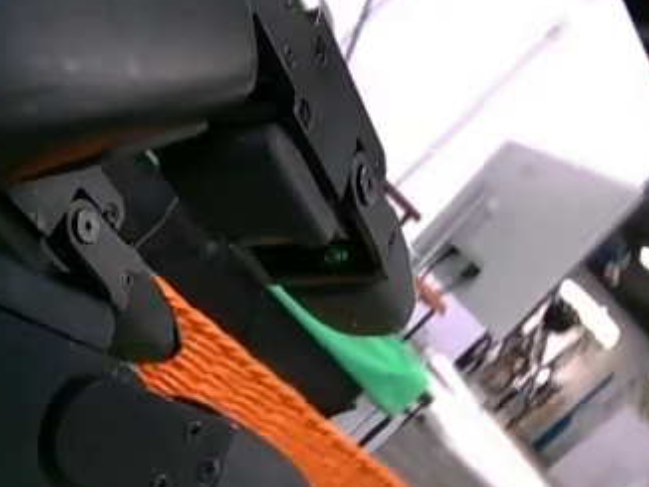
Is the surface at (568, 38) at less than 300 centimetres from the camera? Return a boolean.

true

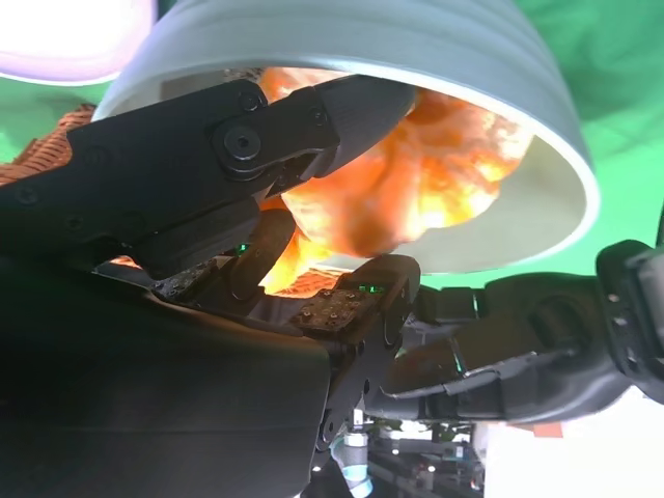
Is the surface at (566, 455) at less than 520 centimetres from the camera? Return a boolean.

true

